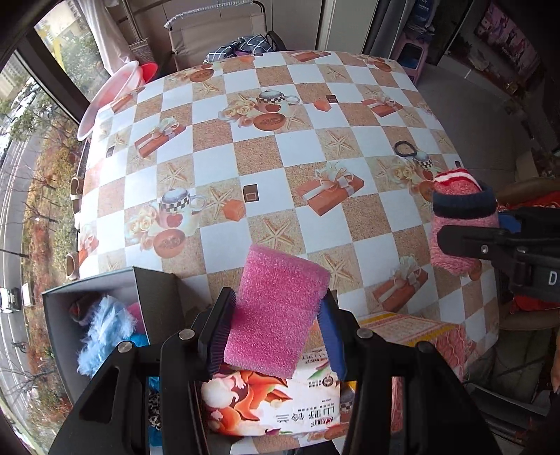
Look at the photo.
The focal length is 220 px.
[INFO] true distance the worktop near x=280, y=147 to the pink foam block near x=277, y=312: 26.6cm
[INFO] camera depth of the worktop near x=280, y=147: 30.4cm
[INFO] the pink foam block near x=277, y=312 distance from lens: 10.3cm
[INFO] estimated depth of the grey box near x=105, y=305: 20.5cm
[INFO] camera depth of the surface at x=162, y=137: 30.8cm
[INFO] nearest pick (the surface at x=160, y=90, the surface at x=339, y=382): The surface at x=339, y=382
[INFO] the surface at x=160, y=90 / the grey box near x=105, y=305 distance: 41.7cm
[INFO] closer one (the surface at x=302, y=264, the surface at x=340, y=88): The surface at x=302, y=264
